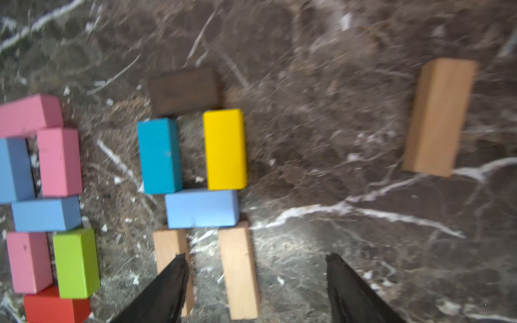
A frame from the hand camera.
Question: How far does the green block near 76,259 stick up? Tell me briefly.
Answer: It stands 1.6 cm high.

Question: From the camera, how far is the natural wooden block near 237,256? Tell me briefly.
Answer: It's about 15.2 cm away.

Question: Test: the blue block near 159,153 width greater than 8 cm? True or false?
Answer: False.

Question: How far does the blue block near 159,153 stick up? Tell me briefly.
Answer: It's 1.5 cm tall.

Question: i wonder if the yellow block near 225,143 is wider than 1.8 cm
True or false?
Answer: True.

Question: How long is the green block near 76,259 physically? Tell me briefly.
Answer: That's around 6.4 cm.

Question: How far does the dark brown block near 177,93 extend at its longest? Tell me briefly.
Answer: 6.2 cm.

